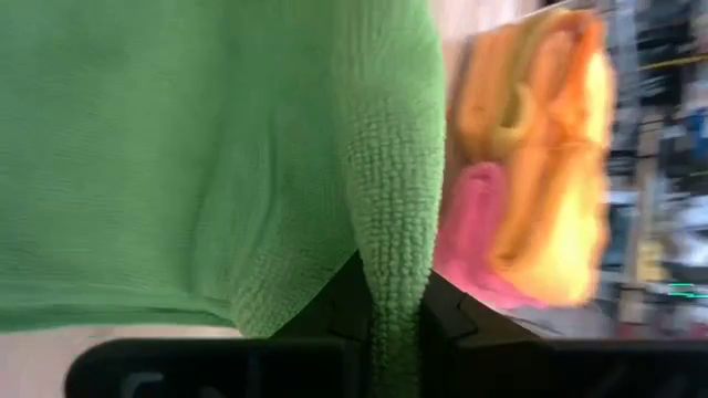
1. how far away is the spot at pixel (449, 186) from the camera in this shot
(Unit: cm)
27.0 cm
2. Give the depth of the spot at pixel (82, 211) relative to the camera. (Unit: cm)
12.4 cm
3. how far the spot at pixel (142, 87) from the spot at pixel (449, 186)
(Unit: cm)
20.7 cm
